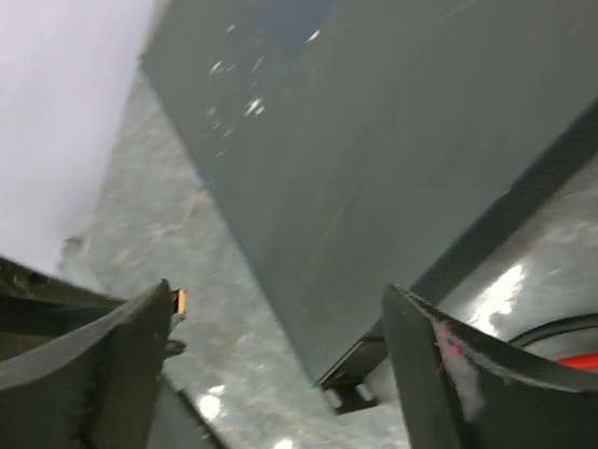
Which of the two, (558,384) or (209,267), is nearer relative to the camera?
(558,384)

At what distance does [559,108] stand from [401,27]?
0.338 ft

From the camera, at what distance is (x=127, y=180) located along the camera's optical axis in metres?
0.578

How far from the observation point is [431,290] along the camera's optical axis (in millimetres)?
223

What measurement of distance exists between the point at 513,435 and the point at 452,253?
143mm

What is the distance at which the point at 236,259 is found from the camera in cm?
37.8

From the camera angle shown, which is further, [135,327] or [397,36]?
[397,36]

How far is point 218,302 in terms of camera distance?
0.387 metres

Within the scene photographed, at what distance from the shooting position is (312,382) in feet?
0.798

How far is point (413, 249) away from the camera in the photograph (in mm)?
211

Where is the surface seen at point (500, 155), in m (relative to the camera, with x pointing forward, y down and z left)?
(0.190, -0.030, -0.089)

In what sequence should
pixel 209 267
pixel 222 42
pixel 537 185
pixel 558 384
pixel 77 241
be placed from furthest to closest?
pixel 77 241 > pixel 209 267 > pixel 222 42 > pixel 537 185 > pixel 558 384

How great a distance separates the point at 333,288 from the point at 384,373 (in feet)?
0.216

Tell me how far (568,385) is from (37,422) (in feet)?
0.272

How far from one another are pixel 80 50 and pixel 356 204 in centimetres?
60.0

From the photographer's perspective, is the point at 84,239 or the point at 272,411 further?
the point at 84,239

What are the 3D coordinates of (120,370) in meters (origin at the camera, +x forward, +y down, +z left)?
(0.098, 0.035, 0.043)

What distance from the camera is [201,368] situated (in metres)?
0.388

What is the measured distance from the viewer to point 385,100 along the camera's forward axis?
23.9 cm

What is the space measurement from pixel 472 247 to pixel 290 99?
0.160 m

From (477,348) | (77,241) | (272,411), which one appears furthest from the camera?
(77,241)

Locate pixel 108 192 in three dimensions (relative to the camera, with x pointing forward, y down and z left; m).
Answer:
(0.619, -0.047, 0.284)

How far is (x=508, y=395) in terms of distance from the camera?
0.222ft
